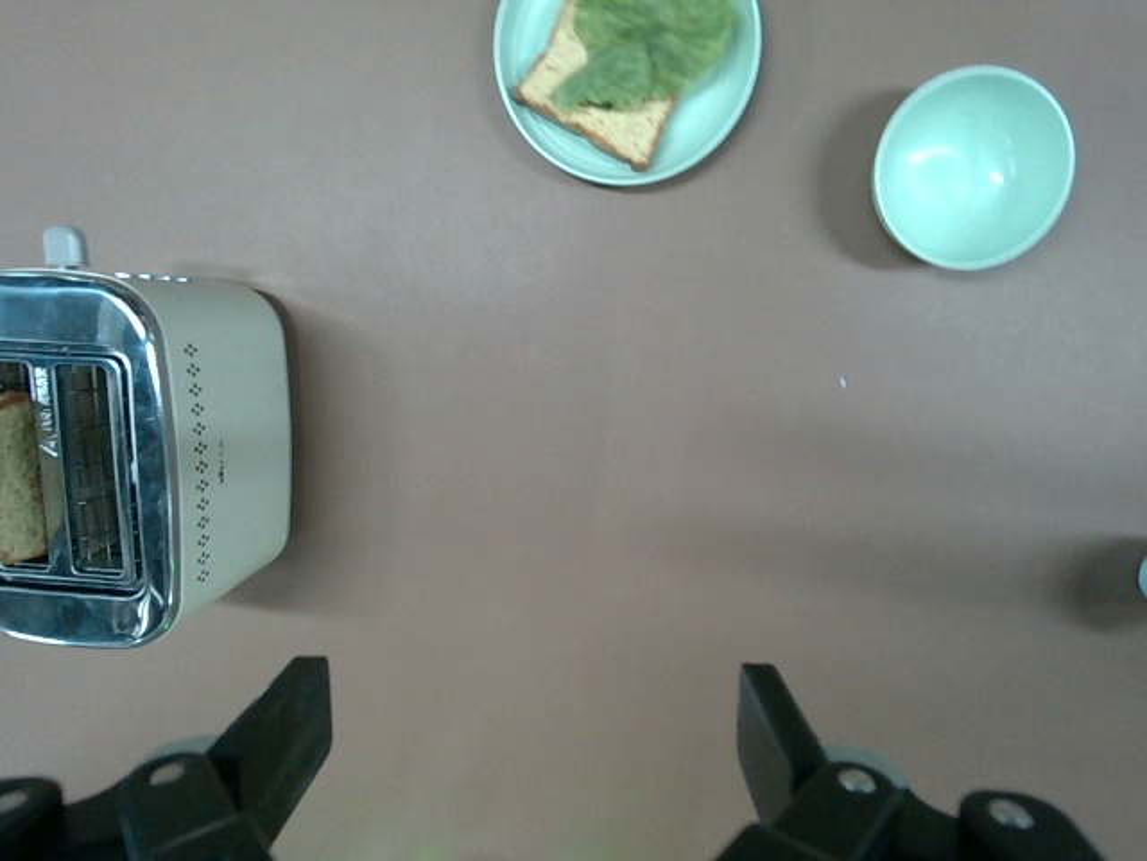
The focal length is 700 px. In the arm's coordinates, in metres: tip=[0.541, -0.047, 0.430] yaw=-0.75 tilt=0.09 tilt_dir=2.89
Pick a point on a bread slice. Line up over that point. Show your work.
Bread slice: at (22, 494)
Spot straight below the gripper: (608, 443)
Gap right in the picture ≈ -0.367 m
Gap up in the picture ≈ -0.002 m
Picture right, in the arm's axes = (cos(yaw), sin(yaw)) = (cos(-0.75), sin(-0.75)) = (0.732, -0.682)
Picture up, in the arm's axes = (-sin(yaw), cos(yaw)) = (0.682, 0.732)
Move = gap right * picture right + gap up * picture up = -0.367 * (0.732, -0.682) + (-0.002) * (0.682, 0.732) = (-0.270, 0.249) m
Target = tip + move = (0.541, -0.047) + (-0.270, 0.249) = (0.271, 0.202) m
Length of the move = sqrt((-0.270)^2 + 0.249^2) = 0.367 m
Lined up before moving (within 0.02 m)? 0.367 >= 0.02, so no
